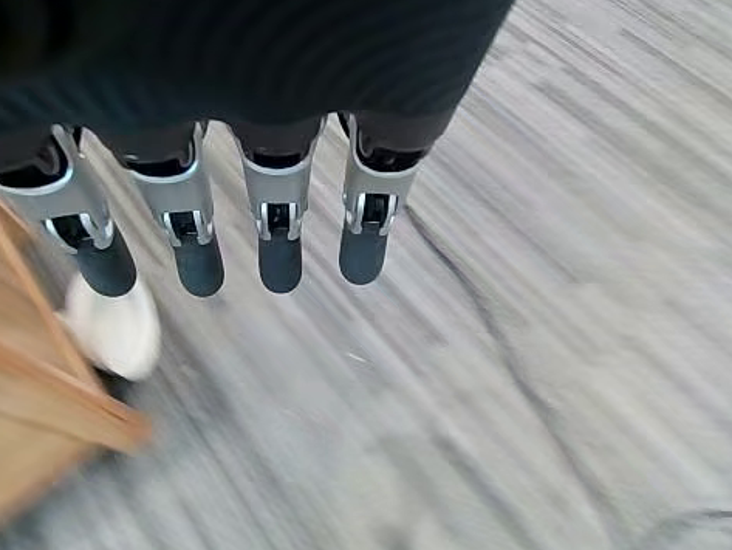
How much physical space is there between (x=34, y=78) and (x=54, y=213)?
2.82 inches

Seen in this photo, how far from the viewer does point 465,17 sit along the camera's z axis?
67 millimetres

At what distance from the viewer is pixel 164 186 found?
0.12 m

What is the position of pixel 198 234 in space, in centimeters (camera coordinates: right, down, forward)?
(-5.1, -1.2, 14.4)

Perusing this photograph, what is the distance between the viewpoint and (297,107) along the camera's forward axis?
0.248 feet

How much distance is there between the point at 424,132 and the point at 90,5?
0.196 feet

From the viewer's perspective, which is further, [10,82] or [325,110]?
[325,110]

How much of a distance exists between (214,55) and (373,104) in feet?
0.09

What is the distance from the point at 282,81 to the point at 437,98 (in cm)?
2.6

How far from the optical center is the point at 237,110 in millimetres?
73

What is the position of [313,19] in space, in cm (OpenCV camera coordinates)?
(-0.7, -3.2, 6.2)

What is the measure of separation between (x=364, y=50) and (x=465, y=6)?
14 mm

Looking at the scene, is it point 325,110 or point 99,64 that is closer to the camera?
point 99,64

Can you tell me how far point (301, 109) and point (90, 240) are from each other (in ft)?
0.27

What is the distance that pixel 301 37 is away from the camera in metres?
0.06

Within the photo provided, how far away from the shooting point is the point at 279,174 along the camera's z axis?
0.428 ft

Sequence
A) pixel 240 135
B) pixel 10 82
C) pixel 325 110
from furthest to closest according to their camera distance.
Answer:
pixel 240 135, pixel 325 110, pixel 10 82

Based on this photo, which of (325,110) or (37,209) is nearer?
(325,110)

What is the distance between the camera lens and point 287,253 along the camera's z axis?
17.1cm

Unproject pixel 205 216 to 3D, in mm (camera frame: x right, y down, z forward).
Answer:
(-47, -17, 139)

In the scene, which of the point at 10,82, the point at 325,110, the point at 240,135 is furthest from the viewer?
the point at 240,135

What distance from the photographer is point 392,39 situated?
6.7 cm

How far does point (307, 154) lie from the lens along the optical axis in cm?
12.8
